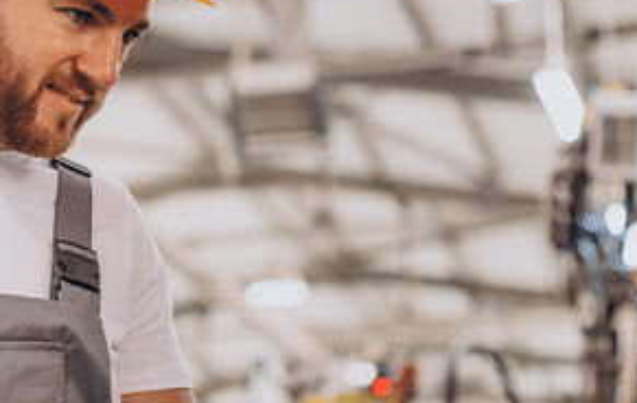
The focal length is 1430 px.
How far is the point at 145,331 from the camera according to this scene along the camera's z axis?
1.62 meters

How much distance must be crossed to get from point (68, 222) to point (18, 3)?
0.23 meters

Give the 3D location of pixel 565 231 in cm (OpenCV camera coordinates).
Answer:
(81, 10, 482)

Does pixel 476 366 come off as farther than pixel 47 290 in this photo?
Yes

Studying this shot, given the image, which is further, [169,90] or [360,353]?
[360,353]

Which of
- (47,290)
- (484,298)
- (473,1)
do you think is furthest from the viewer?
(484,298)

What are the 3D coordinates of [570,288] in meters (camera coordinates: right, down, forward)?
(0.86, 0.30, 5.03)

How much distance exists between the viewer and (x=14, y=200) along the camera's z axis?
1.50 meters

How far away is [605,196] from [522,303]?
11267 millimetres

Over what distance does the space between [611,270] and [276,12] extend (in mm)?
5237

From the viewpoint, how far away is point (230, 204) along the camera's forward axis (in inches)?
554

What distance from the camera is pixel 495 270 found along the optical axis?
1537 cm

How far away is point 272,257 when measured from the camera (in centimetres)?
1521

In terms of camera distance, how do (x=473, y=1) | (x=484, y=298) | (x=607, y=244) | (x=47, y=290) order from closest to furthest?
(x=47, y=290) → (x=607, y=244) → (x=473, y=1) → (x=484, y=298)

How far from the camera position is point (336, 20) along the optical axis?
1063 centimetres

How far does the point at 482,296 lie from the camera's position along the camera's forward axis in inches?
629

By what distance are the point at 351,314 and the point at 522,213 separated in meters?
4.08

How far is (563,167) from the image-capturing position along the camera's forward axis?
190 inches

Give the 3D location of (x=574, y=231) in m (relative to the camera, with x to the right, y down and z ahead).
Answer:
(0.83, 0.10, 4.81)

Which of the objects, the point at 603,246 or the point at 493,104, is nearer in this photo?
the point at 603,246

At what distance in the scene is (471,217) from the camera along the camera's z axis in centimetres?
1402

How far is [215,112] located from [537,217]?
11.0 ft

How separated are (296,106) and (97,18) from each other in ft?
21.9
